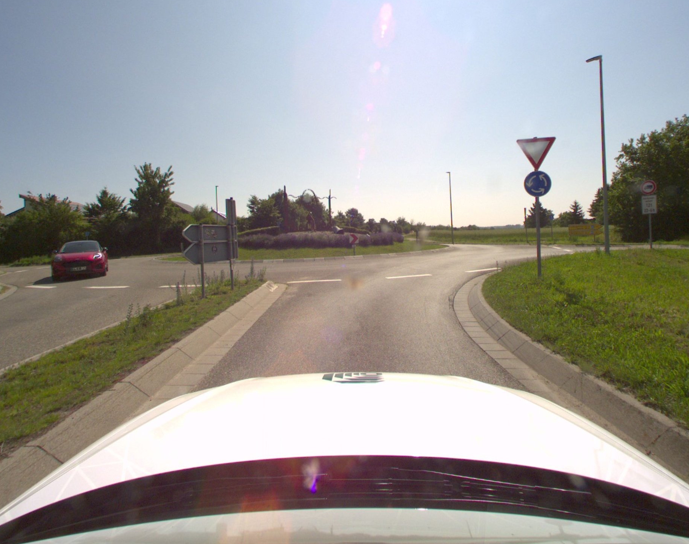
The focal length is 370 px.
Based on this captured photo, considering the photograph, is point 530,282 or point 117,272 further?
point 117,272

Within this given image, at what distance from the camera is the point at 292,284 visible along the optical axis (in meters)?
10.6

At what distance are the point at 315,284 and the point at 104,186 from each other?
141 ft

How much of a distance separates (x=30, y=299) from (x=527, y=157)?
13202 mm

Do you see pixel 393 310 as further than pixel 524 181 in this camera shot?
No

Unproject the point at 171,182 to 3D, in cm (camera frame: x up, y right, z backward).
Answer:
(1098, -2148, -4452)

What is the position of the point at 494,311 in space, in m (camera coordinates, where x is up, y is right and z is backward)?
(-0.64, 2.50, -6.17)

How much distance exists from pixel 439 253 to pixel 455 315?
45.4 feet

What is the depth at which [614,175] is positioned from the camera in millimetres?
40621

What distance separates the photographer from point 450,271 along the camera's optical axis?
12655mm

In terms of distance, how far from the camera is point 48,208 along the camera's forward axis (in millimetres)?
41647

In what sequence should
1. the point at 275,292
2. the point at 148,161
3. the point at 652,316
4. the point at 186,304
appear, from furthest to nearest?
the point at 148,161 > the point at 275,292 > the point at 186,304 > the point at 652,316

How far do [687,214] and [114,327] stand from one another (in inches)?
2069

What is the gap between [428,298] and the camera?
830cm

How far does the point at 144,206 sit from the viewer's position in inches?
1655

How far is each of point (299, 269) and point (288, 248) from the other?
25.4 feet

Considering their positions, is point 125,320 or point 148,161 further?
point 148,161

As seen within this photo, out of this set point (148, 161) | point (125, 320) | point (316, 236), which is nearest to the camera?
point (125, 320)

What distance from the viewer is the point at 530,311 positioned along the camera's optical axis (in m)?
5.80

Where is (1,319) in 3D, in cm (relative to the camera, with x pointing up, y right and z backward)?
(-93, -698, -763)

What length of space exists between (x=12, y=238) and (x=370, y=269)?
4760cm

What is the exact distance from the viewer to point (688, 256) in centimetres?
1761

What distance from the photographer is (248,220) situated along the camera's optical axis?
5560 centimetres
